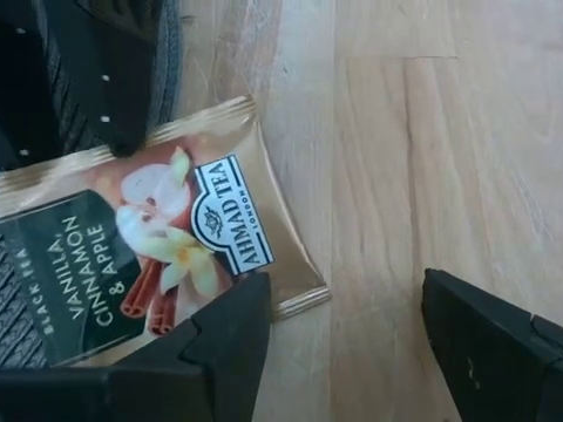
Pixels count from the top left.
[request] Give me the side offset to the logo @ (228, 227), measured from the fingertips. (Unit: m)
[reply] 0.034 m to the left to line up with the logo @ (228, 227).
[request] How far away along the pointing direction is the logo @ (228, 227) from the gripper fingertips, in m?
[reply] That'd be 0.007 m.
